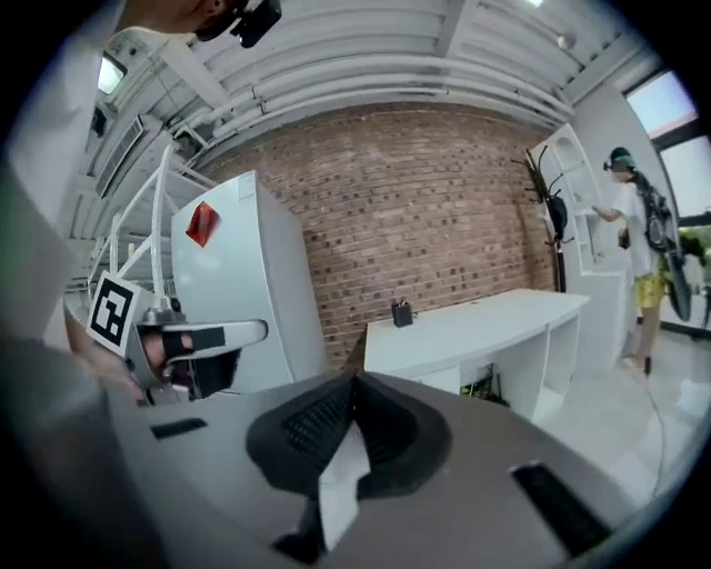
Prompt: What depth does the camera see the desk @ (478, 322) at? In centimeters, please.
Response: It's 68.4 cm away.

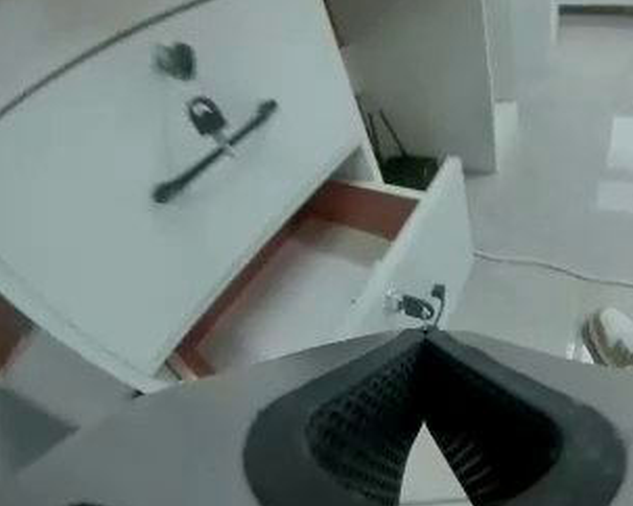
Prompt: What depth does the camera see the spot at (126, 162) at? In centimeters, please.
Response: It's 18.3 cm away.

